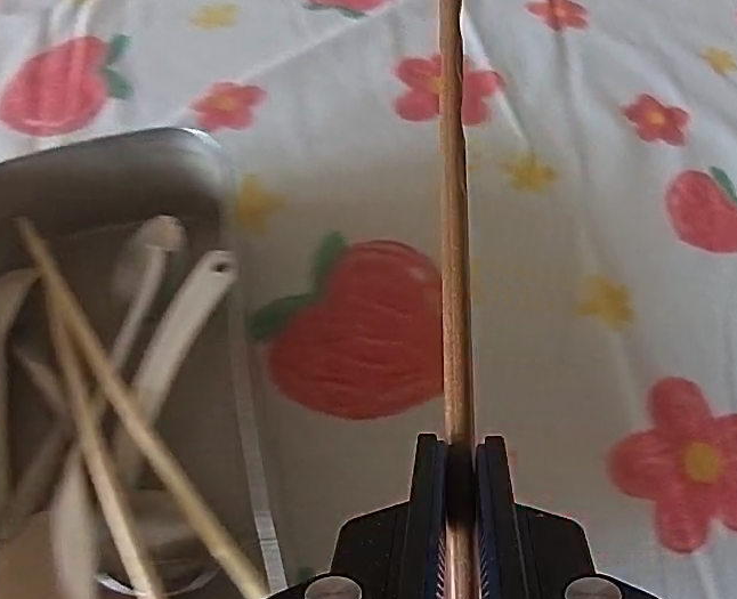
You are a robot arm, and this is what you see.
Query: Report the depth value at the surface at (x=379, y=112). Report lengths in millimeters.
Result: about 332 mm
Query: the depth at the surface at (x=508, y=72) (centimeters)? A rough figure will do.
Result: about 35 cm
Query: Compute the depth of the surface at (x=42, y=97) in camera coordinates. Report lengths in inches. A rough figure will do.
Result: about 14 in
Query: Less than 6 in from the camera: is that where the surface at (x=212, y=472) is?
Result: no
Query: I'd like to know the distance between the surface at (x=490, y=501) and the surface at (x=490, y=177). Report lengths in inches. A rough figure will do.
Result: about 9 in
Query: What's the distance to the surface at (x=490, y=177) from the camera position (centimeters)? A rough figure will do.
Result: about 31 cm
